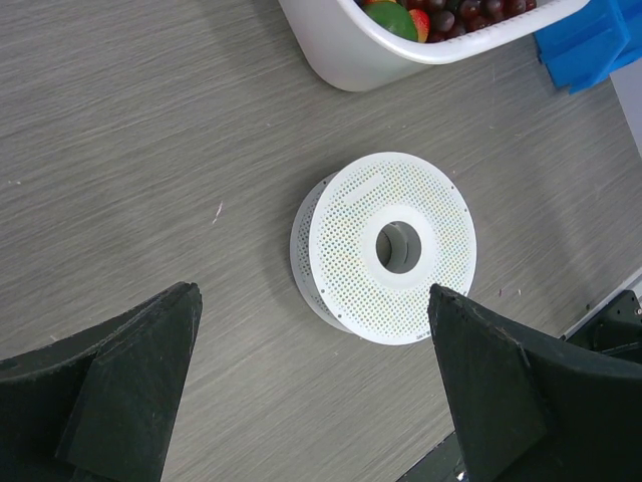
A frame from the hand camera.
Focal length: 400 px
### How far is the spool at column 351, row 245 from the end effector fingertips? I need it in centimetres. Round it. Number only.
24

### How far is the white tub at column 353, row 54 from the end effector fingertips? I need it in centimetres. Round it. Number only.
29

